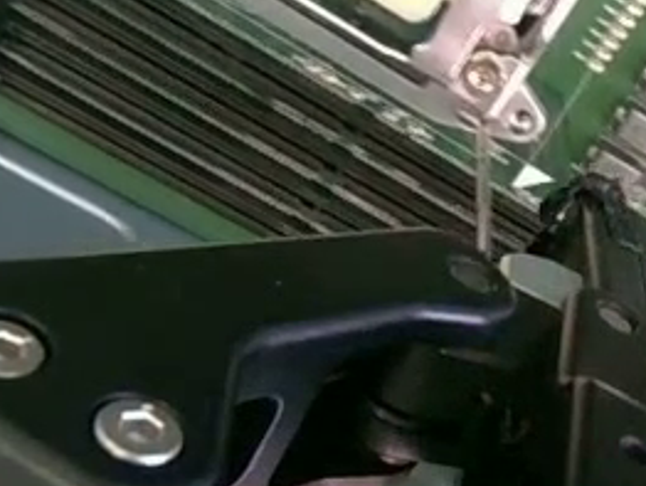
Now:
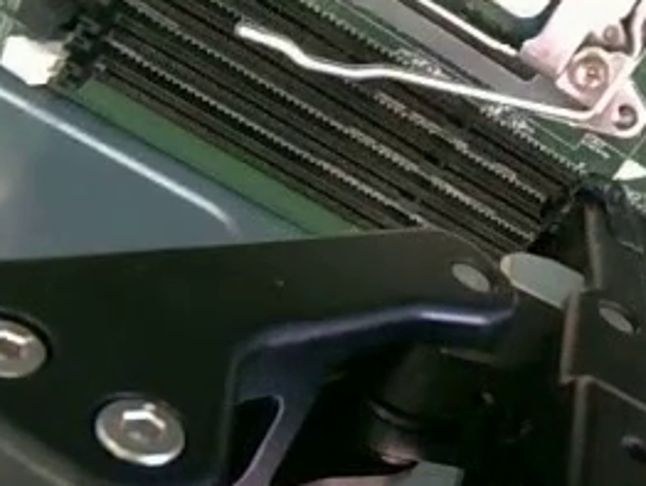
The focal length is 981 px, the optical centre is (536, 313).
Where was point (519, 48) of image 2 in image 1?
[410, 53]
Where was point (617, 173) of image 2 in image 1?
[517, 179]
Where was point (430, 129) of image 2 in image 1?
[327, 136]
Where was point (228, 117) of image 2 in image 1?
[124, 126]
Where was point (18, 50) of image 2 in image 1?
out of view
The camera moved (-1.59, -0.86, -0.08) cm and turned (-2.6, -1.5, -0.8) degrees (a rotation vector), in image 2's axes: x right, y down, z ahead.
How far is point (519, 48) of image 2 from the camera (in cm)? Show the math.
In image 1: (410, 53)
Lens distortion: small
Without the rotation = (410, 53) rotated by (2.6, 1.5, 0.8) degrees = (439, 4)
Parallax in x = 439 − 519 = -80 px
Pixels from centre = 439 − 536 = -97 px
Depth = (focal length × move right − pixels from centre × move ahead) ÷ parallax = (981 × (-1.59) − (-97) × (-0.08)) ÷ (-80) = (-1559.79 − 7.76) ÷ (-80) = -1567.55 ÷ (-80) = 19.6 cm
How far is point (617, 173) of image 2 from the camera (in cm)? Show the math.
In image 1: (517, 179)
Lens distortion: small
Without the rotation = (517, 179) rotated by (2.6, 1.5, 0.8) degrees = (545, 133)
Parallax in x = 545 − 617 = -72 px
Pixels from centre = 545 − 536 = 9 px
Depth = (focal length × move right − pixels from centre × move ahead) ÷ parallax = (981 × (-1.59) − 9 × (-0.08)) ÷ (-72) = (-1559.79 − (-0.72)) ÷ (-72) = -1559.07 ÷ (-72) = 21.7 cm
